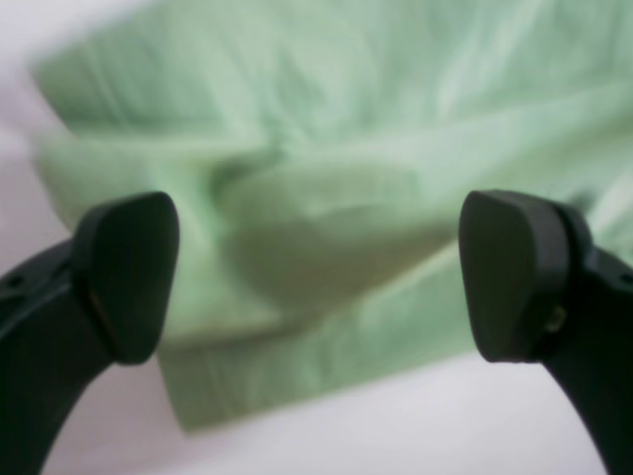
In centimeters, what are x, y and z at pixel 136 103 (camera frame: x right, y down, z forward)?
(-7.0, -5.2, 15.8)

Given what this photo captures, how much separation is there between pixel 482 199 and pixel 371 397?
0.375 feet

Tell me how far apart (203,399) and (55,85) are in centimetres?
13.9

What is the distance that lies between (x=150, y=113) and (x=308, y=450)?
0.503ft

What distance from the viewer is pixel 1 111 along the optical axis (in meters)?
0.16

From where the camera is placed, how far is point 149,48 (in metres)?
0.16

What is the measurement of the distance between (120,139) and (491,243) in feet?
0.46

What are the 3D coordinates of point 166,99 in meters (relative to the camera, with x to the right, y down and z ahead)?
(-0.058, -0.053, 0.158)

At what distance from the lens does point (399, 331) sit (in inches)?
6.47

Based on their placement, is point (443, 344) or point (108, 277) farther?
point (443, 344)

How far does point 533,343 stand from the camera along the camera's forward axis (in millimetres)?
72

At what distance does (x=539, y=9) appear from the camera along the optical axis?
5.91 inches

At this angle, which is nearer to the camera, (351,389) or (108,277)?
(108,277)

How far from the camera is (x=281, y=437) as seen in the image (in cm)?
17.1

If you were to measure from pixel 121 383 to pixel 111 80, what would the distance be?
0.12 m

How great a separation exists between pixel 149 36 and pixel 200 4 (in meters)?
0.02

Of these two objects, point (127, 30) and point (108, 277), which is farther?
point (127, 30)

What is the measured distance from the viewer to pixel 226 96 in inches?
6.15

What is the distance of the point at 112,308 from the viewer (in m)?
0.07

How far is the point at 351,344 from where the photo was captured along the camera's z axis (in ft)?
0.54

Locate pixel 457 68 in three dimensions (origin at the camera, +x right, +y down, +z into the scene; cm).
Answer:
(5.4, -6.5, 15.3)
